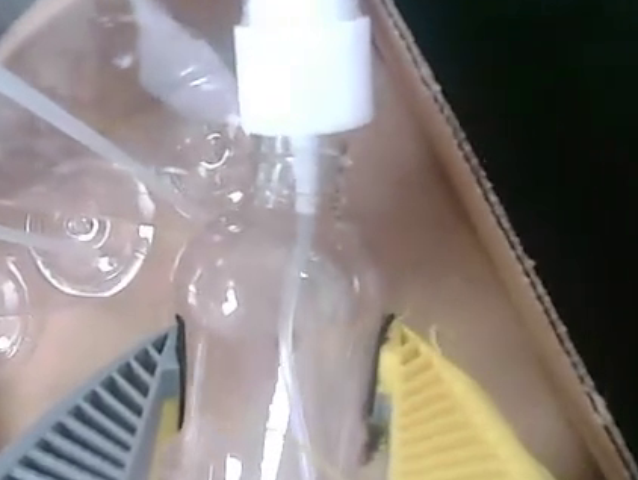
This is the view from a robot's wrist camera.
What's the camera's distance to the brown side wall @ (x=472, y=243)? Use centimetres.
Relative to the camera, the brown side wall @ (x=472, y=243) sits at a depth of 15.8 cm.
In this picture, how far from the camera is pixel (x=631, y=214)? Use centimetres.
In camera coordinates, pixel (x=631, y=214) has a depth of 15.1 cm.
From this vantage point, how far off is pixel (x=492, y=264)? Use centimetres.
Pixel (x=492, y=264) has a depth from the camera of 15.6 cm.
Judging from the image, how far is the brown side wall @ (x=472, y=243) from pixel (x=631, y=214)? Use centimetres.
Measured in 3D, the distance from the brown side wall @ (x=472, y=243) to pixel (x=631, y=214) is 3.3 cm.
